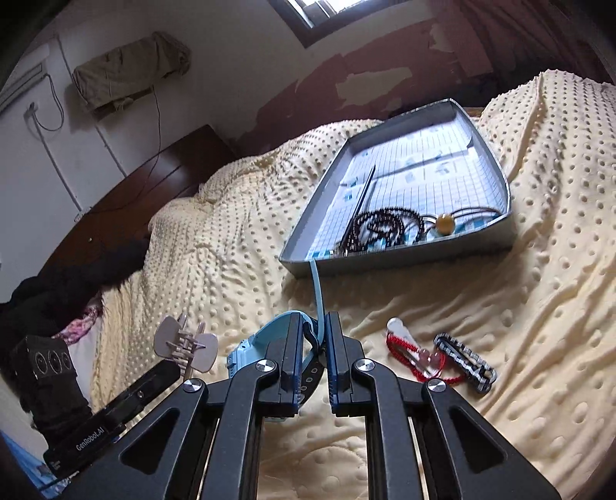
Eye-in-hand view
- Tell me the distance from the camera to the tray at 400,262. [centimetres] Answer in JSON.
- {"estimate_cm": 19.1}
- Estimate how far the spot at 246,70 lies from the spot at 342,270 in the physical scene. [centimetres] Answer in JSON.
- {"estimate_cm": 139.9}
- Looking at this photo, what's the depth of the blue watch at 250,350? [centimetres] Answer in JSON.
- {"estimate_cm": 13.1}
- Give me the range from the camera to the spot at 305,155. [centimetres] Answer in JSON.
- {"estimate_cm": 47.3}
